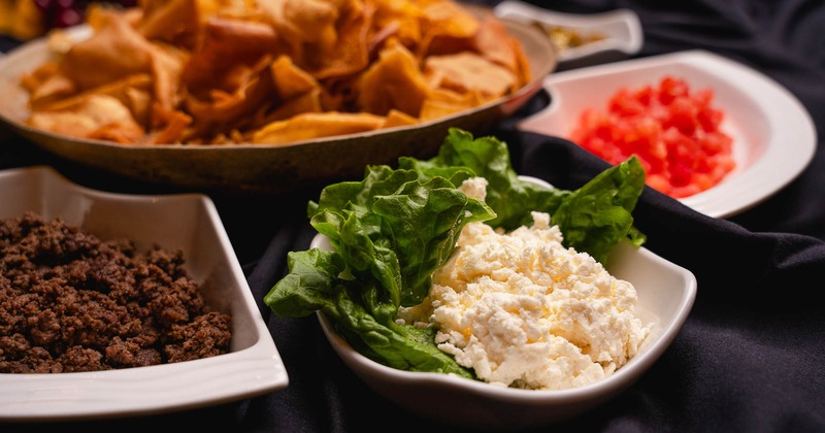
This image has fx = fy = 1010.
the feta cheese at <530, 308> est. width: 3.7 in
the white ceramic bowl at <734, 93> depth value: 26.6 in
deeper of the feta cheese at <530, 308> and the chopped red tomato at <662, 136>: The chopped red tomato
